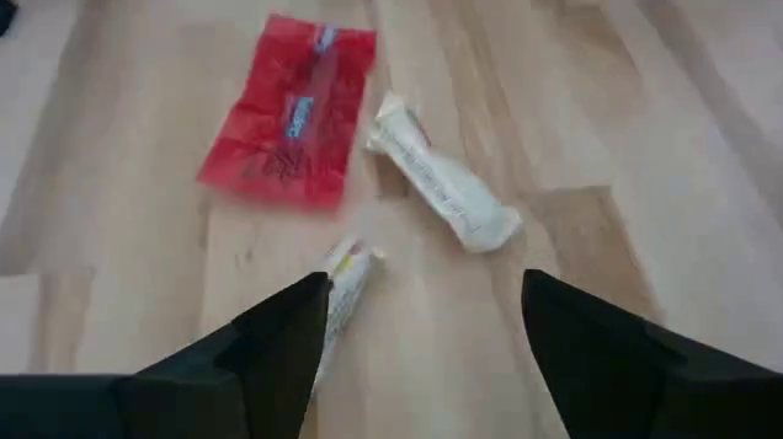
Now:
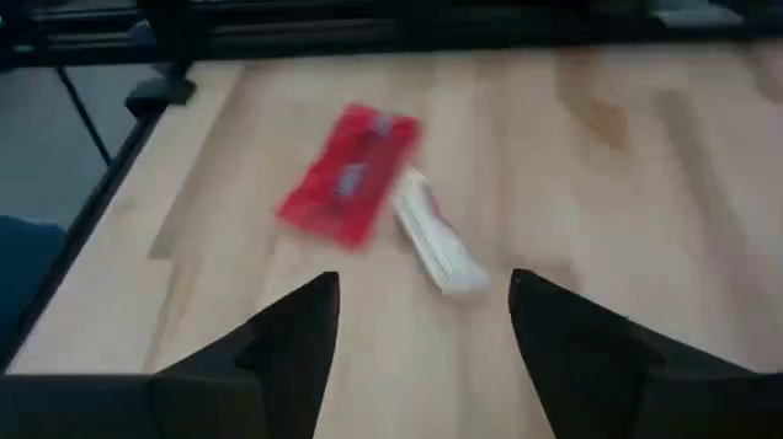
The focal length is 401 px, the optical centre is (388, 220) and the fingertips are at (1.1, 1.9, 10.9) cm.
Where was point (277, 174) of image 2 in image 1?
[187, 124]
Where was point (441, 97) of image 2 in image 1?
[388, 9]
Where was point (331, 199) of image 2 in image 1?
[277, 148]
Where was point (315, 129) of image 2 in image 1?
[229, 59]
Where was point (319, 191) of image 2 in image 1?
[256, 139]
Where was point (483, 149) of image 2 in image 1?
[463, 63]
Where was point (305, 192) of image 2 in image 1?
[239, 142]
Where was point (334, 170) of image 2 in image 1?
[271, 109]
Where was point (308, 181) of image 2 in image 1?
[239, 127]
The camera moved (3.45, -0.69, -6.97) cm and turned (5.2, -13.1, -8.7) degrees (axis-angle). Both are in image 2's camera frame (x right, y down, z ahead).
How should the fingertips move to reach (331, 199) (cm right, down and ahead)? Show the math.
Match in image 1: (277, 148)
Lens distortion: small
Without the rotation = (277, 148) rotated by (-5.2, 13.1, 8.7) degrees = (381, 178)
Parallax in x = 381 - 331 = 50 px
Pixels from centre = 381 - 388 = -7 px
Depth = (focal length * move right - pixels from centre * move ahead) / parallax = (401 * 3.45 - (-7) * (-6.97)) / 50 = (1383.45 - 48.79) / 50 = 1334.66 / 50 = 26.7 cm
Right of the camera = (x - centre x) * depth / focal length = (331 - 388) * 26.7 / 401 = -3.8 cm
Down from the camera = (y - centre y) * depth / focal length = (199 - 220) * 26.7 / 401 = -1.4 cm
From the fingertips = (right, down, depth) - fingertips = (-3.8, -1.4, 26.7) - (1.1, 1.9, 10.9) = (-4.9, -3.3, 15.8) cm
Between the fingers? no
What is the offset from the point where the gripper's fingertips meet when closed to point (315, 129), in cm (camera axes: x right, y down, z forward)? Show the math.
Match in image 1: (229, 59)
Lens distortion: small
Without the rotation = (229, 59) rotated by (-5.2, 13.1, 8.7) degrees = (352, 94)
Parallax in x = 352 - 315 = 37 px
Pixels from centre = 352 - 388 = -36 px
Depth = (focal length * move right - pixels from centre * move ahead) / parallax = (401 * 3.45 - (-36) * (-6.97)) / 37 = (1383.45 - 250.92) / 37 = 1132.53 / 37 = 30.6 cm
Right of the camera = (x - centre x) * depth / focal length = (315 - 388) * 30.6 / 401 = -5.6 cm
Down from the camera = (y - centre y) * depth / focal length = (129 - 220) * 30.6 / 401 = -6.9 cm
From the fingertips = (right, down, depth) - fingertips = (-5.6, -6.9, 30.6) - (1.1, 1.9, 10.9) = (-6.7, -8.8, 19.7) cm
Between the fingers? no
